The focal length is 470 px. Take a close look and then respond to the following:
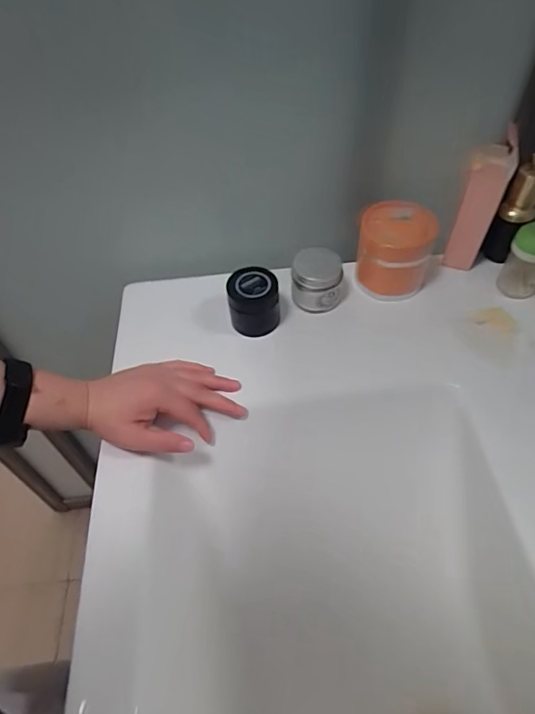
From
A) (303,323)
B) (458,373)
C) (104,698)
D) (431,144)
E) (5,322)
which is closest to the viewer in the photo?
(104,698)

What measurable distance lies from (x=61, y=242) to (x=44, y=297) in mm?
97

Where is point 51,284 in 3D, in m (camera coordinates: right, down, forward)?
(-0.288, -0.097, 0.632)

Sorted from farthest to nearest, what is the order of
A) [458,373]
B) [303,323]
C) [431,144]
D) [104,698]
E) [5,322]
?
[5,322]
[303,323]
[458,373]
[431,144]
[104,698]

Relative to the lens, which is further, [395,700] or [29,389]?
[395,700]

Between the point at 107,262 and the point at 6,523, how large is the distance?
996 mm

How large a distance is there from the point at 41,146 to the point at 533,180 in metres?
0.538

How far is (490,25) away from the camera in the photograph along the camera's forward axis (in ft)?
0.861

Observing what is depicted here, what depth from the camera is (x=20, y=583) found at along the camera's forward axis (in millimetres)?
1206

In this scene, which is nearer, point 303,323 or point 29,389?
point 29,389

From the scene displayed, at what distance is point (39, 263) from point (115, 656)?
0.461 m

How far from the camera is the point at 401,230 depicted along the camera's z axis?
1.758 ft

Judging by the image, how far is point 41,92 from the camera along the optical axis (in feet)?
1.446

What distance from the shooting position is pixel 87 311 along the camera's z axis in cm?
65.3

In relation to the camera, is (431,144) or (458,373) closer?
(431,144)

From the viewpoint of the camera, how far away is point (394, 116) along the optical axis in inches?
15.51

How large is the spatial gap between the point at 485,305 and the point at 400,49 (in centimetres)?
38.1

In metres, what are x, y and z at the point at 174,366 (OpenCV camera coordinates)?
(-0.097, 0.010, 0.497)

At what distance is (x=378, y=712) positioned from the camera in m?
0.472

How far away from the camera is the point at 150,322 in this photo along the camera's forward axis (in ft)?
2.004

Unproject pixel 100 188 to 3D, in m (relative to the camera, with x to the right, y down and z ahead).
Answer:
(-0.180, -0.182, 0.511)

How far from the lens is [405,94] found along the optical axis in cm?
34.5

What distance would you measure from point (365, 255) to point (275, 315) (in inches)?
4.99
